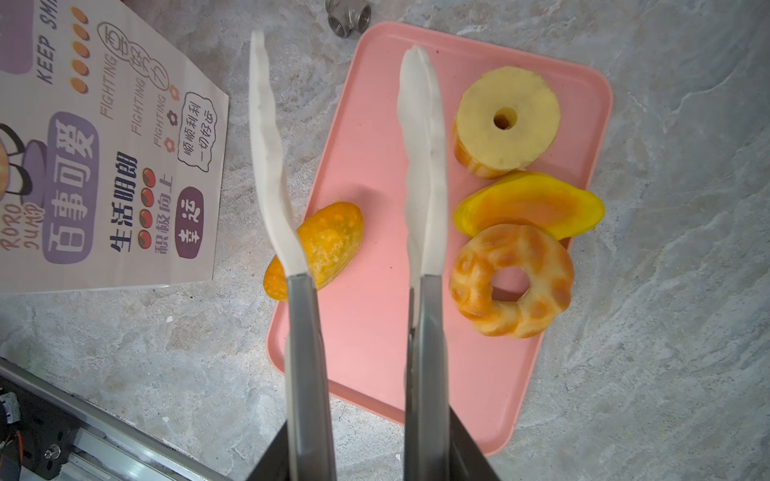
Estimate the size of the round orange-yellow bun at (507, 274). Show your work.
Real size ≈ 10.1 cm
Opposite edges: (471, 238), (552, 321)
Apparent size = √((552 − 471)² + (321 − 238)²) = 116 px
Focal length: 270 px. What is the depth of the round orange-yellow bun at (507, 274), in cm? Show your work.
Depth = focal length × real size ÷ apparent size = 270 × 10.1 ÷ 116 = 23.5 cm
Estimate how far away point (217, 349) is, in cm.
31.9
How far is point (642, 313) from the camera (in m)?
0.267
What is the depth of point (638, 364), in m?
0.266
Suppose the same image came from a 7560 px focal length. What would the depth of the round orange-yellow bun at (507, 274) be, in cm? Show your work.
Depth = focal length × real size ÷ apparent size = 7560 × 10.1 ÷ 116 = 658.2 cm
